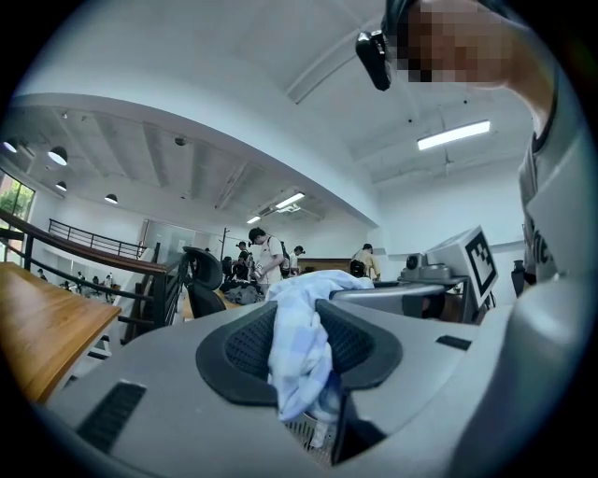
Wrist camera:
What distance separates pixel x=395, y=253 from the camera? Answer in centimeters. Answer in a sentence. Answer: Looking through the camera, pixel x=395, y=253 is about 269.9 cm away.
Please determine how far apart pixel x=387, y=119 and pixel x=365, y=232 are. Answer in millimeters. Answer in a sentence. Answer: distance from pixel x=387, y=119 to pixel x=365, y=232 is roughly 2514 mm
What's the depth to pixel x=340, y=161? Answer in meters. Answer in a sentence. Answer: In camera coordinates, pixel x=340, y=161 has a depth of 2.136 m.
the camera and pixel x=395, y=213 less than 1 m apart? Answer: No.
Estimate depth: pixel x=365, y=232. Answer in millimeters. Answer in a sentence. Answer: The distance from the camera to pixel x=365, y=232 is 3361 mm.
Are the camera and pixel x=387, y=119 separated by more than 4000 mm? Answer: No.
